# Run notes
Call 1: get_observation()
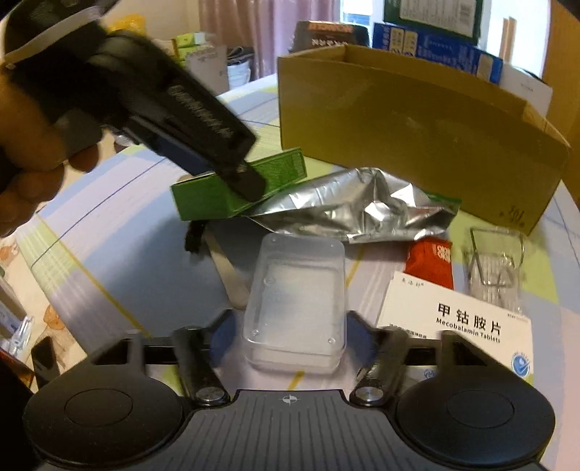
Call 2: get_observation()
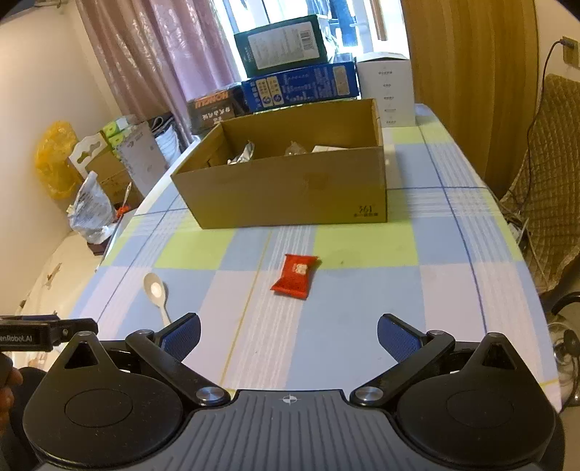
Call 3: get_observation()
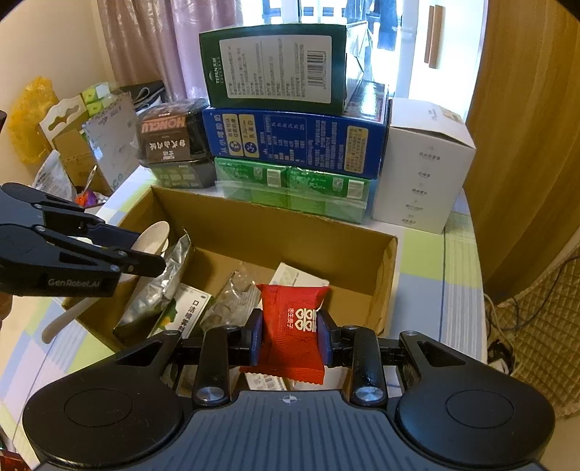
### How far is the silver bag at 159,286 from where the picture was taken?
334 millimetres.

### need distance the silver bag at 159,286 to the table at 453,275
441 millimetres.

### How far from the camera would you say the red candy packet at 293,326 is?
133 millimetres.

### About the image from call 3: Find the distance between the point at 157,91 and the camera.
1202 millimetres.

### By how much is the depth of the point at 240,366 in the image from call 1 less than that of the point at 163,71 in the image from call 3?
1032 millimetres.

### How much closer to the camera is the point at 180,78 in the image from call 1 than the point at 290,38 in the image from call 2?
393 millimetres.

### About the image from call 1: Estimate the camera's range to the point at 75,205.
272 millimetres.

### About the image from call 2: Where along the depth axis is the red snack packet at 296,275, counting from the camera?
343 millimetres.

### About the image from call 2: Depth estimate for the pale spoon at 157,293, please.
397 millimetres.

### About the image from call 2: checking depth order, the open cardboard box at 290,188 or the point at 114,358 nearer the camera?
The point at 114,358.

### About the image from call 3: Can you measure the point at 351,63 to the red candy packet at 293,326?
337 millimetres.

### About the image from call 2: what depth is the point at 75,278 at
1017 millimetres.

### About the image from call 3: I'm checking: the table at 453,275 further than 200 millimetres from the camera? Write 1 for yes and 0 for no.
1

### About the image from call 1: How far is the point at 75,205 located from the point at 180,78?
304 millimetres.

